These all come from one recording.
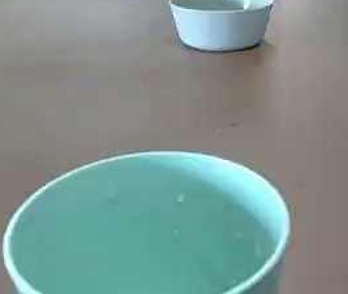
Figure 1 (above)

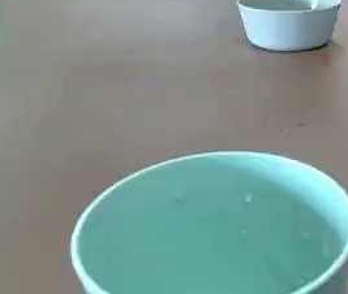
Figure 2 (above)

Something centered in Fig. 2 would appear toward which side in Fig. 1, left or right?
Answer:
Left.
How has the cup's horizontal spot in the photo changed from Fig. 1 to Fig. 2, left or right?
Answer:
Right.
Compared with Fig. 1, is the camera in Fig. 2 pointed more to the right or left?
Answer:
Left.
